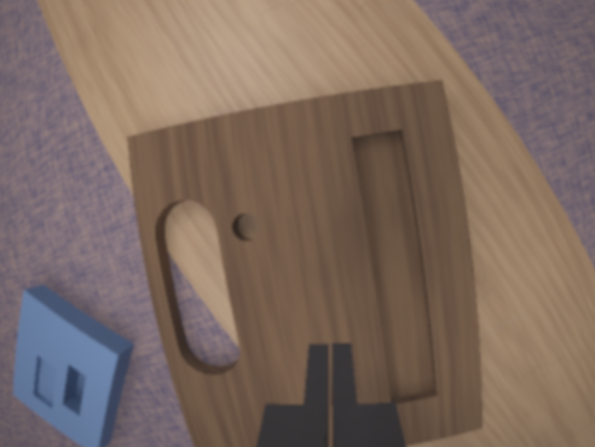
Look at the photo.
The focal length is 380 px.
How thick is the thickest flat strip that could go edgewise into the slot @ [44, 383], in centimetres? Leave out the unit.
1.9

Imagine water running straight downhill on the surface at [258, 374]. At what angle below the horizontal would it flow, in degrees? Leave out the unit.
0

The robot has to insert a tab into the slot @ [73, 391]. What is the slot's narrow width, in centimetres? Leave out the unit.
1.5

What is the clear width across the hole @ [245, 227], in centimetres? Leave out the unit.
1.5

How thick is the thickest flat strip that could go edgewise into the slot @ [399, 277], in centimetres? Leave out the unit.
2.7

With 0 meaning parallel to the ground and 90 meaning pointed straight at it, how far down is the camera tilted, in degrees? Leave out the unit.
83

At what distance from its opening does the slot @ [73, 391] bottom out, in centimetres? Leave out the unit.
1.7

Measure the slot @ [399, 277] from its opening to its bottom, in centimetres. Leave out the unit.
0.8

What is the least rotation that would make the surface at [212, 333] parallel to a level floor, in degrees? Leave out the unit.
0

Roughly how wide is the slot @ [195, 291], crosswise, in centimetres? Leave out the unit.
3.7

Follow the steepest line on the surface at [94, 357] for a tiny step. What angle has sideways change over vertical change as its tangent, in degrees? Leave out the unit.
90

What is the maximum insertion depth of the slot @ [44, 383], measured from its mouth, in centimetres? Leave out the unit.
0.6

